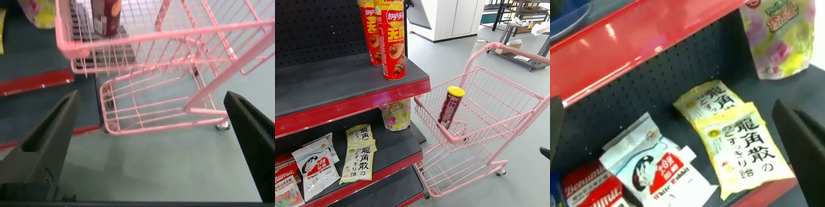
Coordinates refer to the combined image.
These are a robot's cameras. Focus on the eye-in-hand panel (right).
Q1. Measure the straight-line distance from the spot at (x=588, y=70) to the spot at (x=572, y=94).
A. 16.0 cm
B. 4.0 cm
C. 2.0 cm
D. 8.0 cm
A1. C

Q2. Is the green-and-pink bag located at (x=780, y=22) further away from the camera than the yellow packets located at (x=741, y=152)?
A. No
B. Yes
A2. B

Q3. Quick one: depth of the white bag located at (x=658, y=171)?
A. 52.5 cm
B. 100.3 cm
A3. A

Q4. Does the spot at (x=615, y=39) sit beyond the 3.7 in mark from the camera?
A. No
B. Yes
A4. B

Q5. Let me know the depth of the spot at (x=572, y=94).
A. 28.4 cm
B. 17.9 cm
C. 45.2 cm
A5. B

